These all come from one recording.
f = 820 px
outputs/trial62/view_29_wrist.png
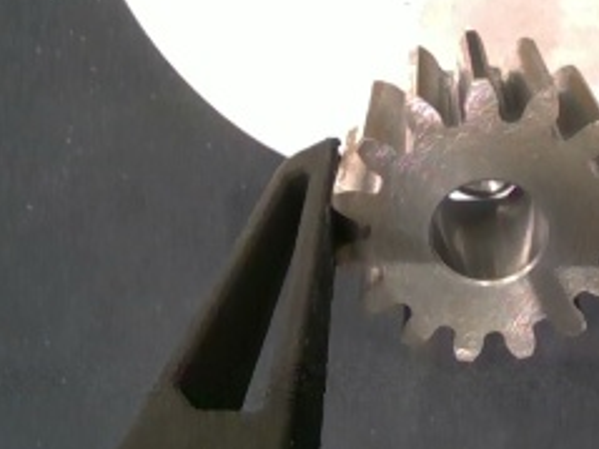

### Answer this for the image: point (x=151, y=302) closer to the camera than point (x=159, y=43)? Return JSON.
{"estimate": false}

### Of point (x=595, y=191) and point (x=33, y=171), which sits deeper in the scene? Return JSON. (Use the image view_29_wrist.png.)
{"estimate": "point (x=33, y=171)"}

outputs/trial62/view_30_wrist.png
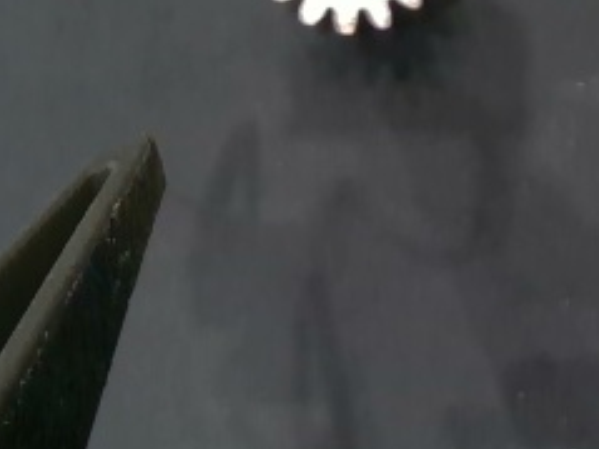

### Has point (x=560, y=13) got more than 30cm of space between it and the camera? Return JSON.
{"estimate": false}

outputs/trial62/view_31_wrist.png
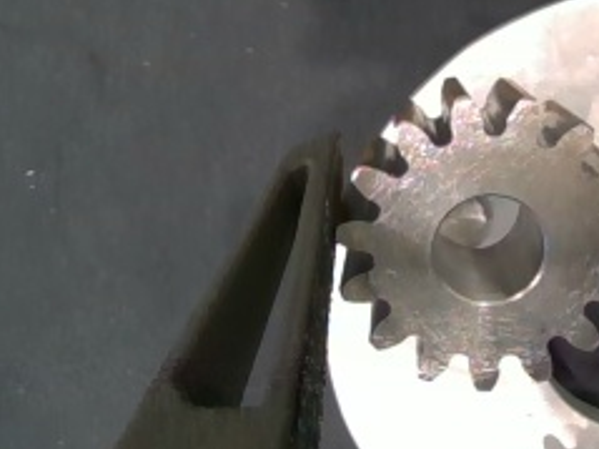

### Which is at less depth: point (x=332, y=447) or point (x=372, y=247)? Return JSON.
{"estimate": "point (x=372, y=247)"}

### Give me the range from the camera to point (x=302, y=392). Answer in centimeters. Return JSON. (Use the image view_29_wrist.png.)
{"estimate_cm": 8.4}

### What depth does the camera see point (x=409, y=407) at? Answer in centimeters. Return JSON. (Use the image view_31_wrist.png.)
{"estimate_cm": 17.4}

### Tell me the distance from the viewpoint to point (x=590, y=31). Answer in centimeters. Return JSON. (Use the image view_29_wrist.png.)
{"estimate_cm": 14.3}

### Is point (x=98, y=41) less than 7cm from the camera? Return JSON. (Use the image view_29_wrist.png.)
{"estimate": false}

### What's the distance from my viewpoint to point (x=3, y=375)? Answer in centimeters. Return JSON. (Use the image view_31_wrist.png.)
{"estimate_cm": 19.2}

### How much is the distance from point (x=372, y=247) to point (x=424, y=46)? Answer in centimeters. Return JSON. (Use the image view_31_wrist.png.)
{"estimate_cm": 5.9}

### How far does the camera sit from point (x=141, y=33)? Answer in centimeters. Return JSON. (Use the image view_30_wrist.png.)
{"estimate_cm": 20.6}

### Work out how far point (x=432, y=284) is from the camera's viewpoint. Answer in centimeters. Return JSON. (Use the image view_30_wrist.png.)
{"estimate_cm": 21.3}

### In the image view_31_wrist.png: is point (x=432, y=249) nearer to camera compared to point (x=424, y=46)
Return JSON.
{"estimate": true}

